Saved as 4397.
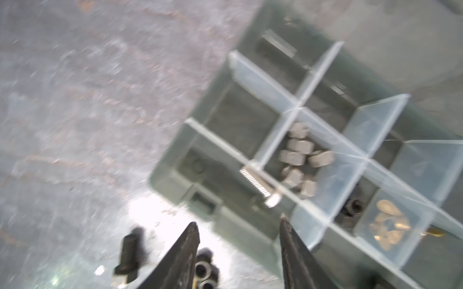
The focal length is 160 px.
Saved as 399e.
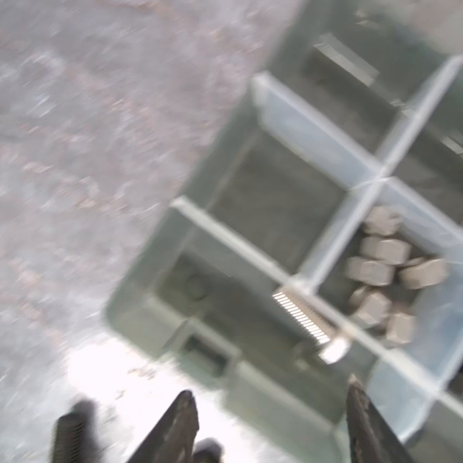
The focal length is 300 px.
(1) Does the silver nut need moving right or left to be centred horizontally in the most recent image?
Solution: Left.
